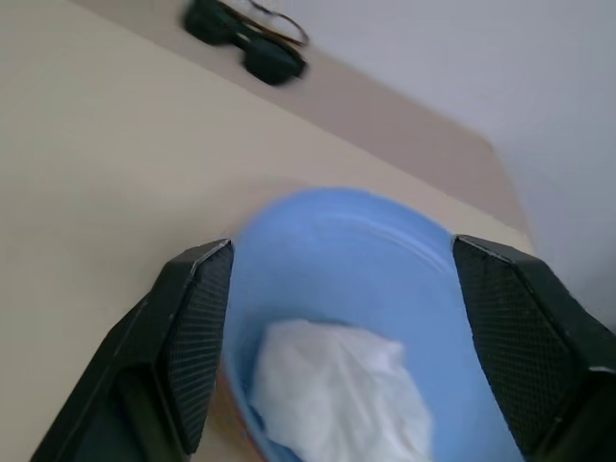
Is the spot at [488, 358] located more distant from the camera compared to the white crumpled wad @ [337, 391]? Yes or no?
no
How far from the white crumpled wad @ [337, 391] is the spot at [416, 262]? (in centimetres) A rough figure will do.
about 13 centimetres
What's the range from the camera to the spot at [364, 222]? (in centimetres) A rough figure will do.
about 26 centimetres
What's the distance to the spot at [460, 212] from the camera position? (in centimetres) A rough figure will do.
about 38 centimetres
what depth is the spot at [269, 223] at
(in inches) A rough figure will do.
about 8 inches
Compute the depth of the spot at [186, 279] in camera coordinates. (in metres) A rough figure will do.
about 0.07 metres
